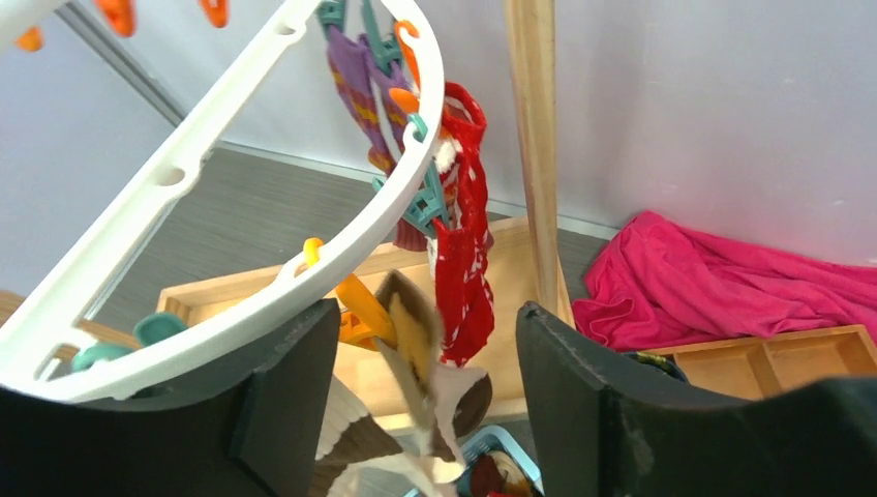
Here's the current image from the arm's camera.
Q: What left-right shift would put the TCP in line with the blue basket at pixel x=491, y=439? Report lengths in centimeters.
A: From here, 6.1 centimetres to the right.
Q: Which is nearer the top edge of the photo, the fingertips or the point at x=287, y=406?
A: The fingertips are closer to the top edge than the point at x=287, y=406.
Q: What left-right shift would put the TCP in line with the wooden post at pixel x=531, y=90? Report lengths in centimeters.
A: From here, 5.1 centimetres to the right.
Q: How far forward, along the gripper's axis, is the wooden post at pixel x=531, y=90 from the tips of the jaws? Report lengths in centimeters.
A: Approx. 11.7 centimetres.
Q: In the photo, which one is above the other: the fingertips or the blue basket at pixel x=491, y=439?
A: In the photo, the fingertips are above the blue basket at pixel x=491, y=439.
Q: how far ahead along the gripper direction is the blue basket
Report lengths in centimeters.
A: 6.1 centimetres ahead.
